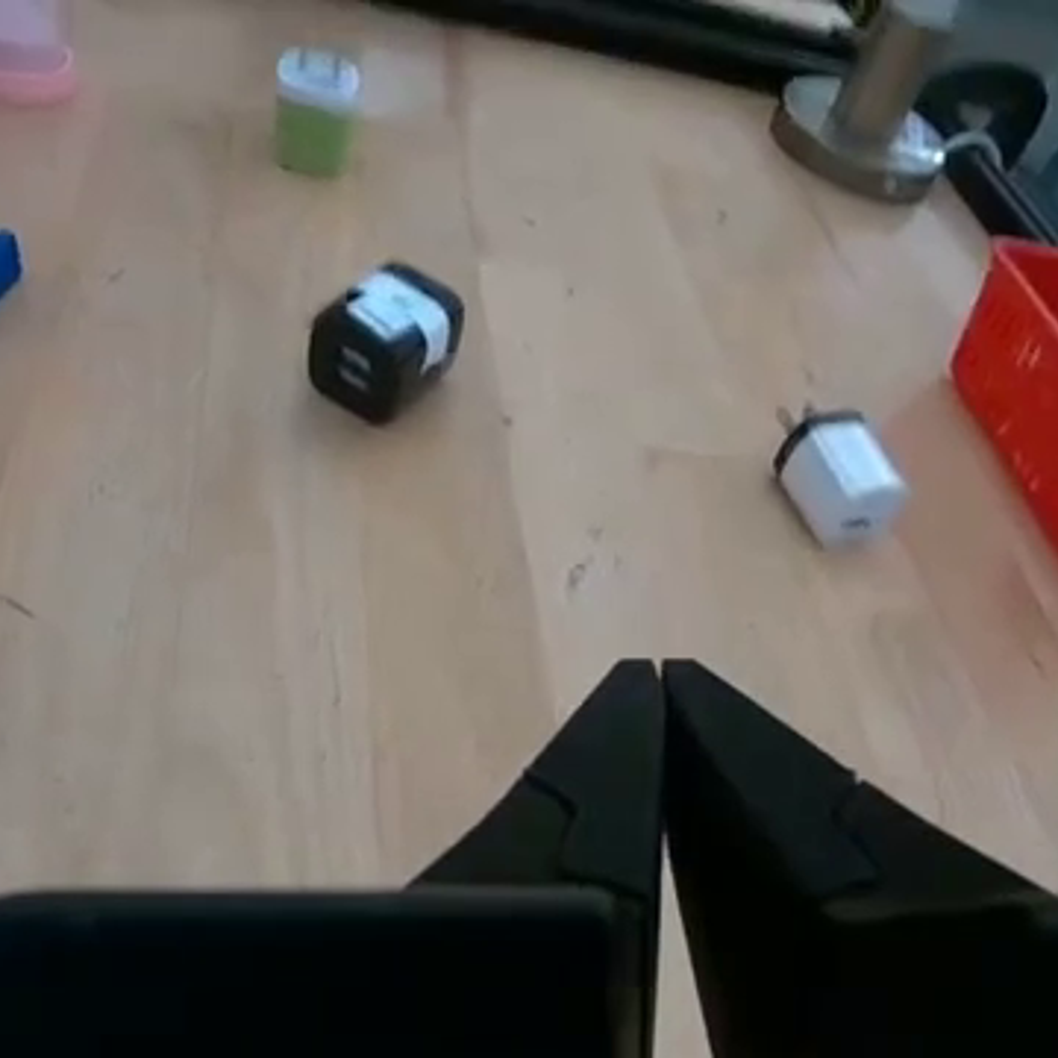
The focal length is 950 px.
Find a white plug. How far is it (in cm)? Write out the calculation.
Position in the image: (836, 471)
Edges: (802, 418), (874, 535)
Span in the image = sqrt((874 - 802)^2 + (535 - 418)^2) = 137 px
Physical span: about 4.6 cm
Distance = focal length * physical span / span in the image = 950 * 4.6 / 137 = 31.9 cm
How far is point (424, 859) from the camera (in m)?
0.21
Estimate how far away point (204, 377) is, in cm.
29.0
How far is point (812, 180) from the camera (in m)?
0.50
